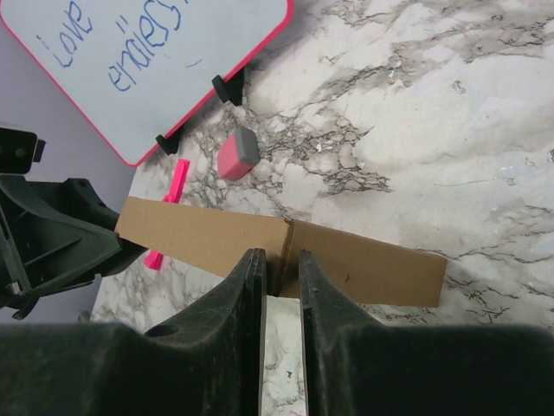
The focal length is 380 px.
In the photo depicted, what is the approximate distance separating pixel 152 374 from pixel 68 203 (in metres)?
0.367

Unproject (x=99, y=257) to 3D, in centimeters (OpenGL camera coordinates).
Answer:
(-13.4, -3.8, -29.2)

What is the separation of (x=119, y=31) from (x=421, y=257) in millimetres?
467

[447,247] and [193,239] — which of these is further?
[447,247]

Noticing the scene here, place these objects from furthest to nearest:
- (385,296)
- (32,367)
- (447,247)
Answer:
(447,247) > (385,296) > (32,367)

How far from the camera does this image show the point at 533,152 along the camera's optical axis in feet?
0.661

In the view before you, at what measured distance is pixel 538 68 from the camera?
20.9 centimetres

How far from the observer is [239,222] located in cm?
17.3

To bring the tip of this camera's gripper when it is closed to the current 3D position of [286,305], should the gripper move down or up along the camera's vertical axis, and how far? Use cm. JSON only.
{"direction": "down", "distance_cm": 6.5}

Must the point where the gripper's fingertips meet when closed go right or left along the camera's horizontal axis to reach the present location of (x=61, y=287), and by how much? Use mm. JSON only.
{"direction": "left", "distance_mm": 177}

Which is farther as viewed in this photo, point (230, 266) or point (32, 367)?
point (230, 266)

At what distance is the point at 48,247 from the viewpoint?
0.306 m

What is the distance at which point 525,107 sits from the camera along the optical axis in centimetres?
21.0

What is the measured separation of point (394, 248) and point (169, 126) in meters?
0.430

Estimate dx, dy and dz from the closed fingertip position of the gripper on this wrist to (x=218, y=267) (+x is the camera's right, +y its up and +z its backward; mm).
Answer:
(-30, -8, -28)

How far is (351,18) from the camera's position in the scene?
13.50 inches

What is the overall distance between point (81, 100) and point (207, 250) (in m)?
0.529

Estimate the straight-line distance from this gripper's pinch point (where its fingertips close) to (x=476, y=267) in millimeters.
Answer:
130

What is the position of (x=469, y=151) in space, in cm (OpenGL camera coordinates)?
(12.2, 3.6, -23.0)

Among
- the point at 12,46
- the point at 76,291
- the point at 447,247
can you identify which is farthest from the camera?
the point at 76,291

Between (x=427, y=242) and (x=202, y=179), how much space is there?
0.326 m

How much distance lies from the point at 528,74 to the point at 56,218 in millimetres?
342

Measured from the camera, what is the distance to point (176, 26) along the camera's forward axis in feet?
1.430

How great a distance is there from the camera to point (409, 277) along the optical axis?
0.655ft

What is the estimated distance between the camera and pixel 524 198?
20.0 centimetres

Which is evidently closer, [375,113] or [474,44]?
[474,44]

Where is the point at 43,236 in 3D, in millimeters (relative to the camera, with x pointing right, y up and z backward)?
(-186, -23, -307)
